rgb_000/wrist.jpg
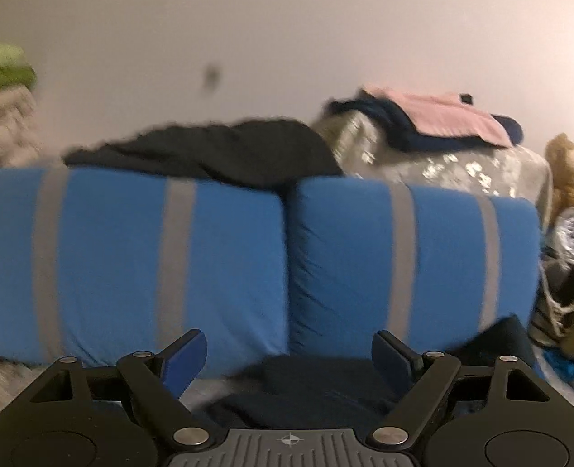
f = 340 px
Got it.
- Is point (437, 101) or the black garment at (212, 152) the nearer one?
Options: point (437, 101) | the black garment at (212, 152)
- the black garment at (212, 152)
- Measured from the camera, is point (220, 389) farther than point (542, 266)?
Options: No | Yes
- No
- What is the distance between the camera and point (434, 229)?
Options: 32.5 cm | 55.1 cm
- 55.1 cm
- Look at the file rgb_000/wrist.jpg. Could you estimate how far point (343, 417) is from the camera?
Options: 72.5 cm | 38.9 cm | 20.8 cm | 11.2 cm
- 38.9 cm
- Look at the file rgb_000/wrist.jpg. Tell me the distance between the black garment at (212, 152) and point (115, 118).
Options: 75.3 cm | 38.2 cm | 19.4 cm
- 38.2 cm
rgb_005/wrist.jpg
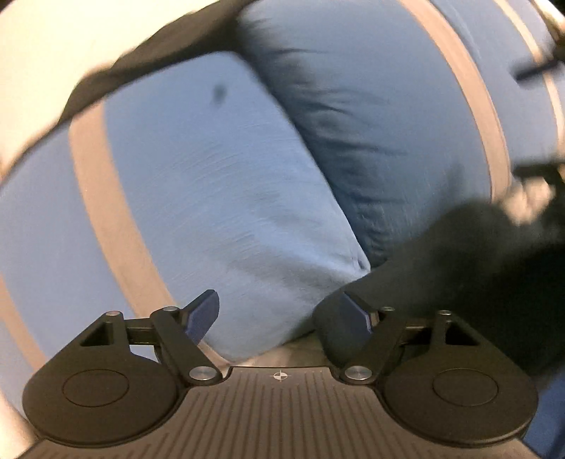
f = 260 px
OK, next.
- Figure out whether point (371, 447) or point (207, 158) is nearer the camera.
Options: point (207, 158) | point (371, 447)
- point (371, 447)
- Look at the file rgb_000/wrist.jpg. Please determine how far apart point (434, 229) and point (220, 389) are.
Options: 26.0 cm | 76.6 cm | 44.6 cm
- 44.6 cm
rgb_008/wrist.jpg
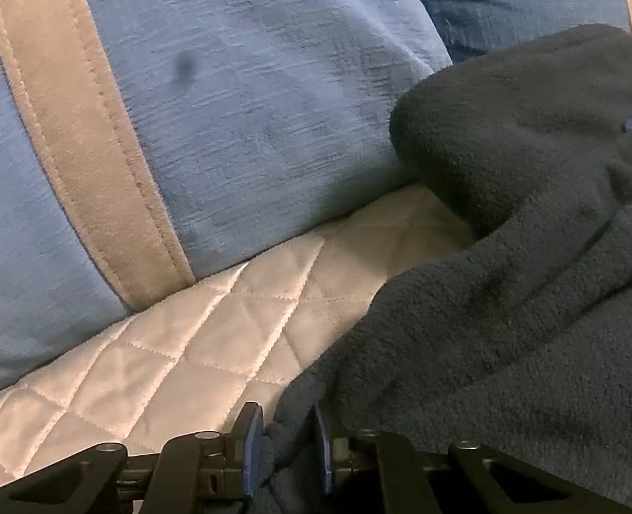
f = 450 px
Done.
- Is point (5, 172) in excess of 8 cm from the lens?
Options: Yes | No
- Yes
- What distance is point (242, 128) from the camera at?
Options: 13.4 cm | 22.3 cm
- 22.3 cm
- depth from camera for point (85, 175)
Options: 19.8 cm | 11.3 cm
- 19.8 cm
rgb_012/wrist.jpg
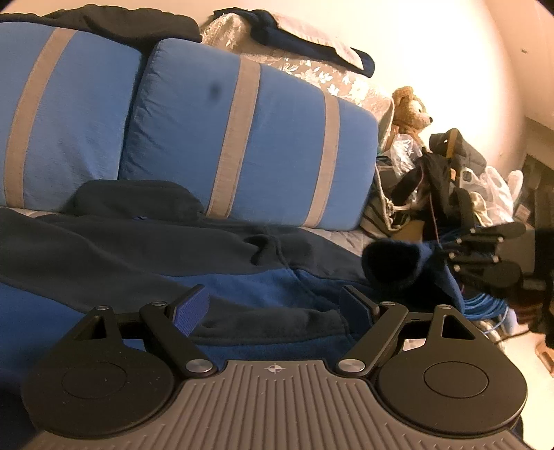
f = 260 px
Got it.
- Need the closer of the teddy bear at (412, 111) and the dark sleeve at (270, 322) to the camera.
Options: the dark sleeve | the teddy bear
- the dark sleeve
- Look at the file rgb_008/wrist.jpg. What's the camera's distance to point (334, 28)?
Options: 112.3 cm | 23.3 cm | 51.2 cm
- 23.3 cm
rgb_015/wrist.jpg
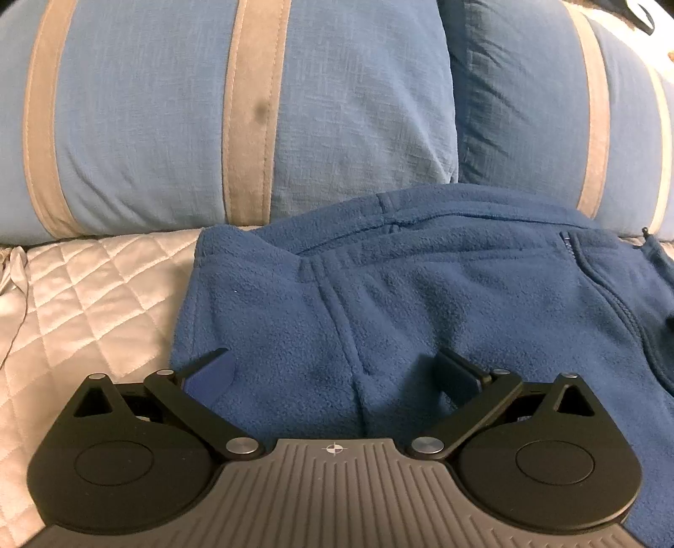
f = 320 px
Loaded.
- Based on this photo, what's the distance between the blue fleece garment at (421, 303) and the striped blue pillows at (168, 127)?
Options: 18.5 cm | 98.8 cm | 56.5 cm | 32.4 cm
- 18.5 cm
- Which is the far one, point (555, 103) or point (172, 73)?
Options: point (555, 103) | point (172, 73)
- point (555, 103)
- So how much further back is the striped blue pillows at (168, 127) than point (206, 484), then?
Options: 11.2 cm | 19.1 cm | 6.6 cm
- 11.2 cm
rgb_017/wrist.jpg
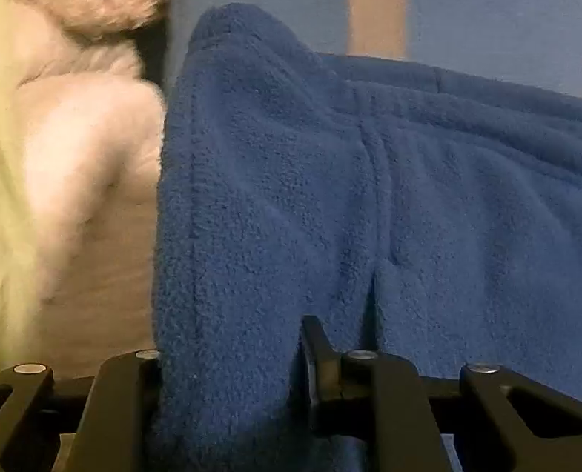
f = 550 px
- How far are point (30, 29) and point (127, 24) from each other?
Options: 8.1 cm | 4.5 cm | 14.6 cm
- 8.1 cm
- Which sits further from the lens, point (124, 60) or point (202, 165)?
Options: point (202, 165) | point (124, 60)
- point (124, 60)
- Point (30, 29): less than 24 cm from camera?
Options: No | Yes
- No
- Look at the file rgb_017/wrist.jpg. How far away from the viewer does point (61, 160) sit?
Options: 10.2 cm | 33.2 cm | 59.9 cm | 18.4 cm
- 33.2 cm
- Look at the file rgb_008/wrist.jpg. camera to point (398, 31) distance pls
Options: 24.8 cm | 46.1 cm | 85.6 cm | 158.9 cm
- 24.8 cm
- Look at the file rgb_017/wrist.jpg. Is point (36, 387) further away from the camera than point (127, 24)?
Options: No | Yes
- No
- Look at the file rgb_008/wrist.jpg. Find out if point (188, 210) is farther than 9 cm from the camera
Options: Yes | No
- Yes
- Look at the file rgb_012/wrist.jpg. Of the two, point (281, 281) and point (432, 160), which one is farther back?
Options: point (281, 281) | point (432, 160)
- point (432, 160)
